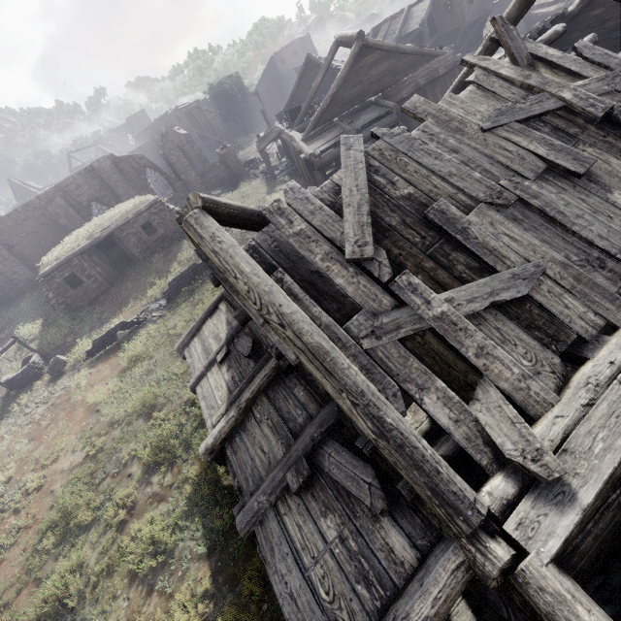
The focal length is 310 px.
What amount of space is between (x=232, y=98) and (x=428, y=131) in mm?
69482

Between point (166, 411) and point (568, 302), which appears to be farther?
point (166, 411)

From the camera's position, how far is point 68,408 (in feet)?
45.6

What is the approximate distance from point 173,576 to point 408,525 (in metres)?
7.12

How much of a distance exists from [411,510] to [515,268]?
3239 millimetres

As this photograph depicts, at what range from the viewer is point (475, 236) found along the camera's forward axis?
13.9ft

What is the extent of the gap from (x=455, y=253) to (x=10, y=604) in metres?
13.6

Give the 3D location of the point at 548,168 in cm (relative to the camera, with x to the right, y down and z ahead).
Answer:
(355, -212, 462)

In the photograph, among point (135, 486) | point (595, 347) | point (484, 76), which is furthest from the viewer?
point (135, 486)

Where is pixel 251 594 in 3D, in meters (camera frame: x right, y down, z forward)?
(-1.26, 6.11, 6.69)

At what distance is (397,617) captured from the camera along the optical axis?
3035 millimetres

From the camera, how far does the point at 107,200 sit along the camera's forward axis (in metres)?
25.7

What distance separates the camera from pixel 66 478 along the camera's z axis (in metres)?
10.8

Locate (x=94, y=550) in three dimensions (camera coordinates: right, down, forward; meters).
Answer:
(-6.00, 6.68, 8.63)

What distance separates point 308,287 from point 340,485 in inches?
108

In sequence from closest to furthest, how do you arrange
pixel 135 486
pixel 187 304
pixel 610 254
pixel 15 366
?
pixel 610 254 → pixel 135 486 → pixel 187 304 → pixel 15 366

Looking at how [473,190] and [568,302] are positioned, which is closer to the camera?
[568,302]

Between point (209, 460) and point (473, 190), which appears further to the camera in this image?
point (209, 460)

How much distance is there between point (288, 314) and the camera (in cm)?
392

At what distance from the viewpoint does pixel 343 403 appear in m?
3.54

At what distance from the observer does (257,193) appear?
2495cm

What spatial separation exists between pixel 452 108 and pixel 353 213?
2.80m

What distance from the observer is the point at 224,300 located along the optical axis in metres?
9.67
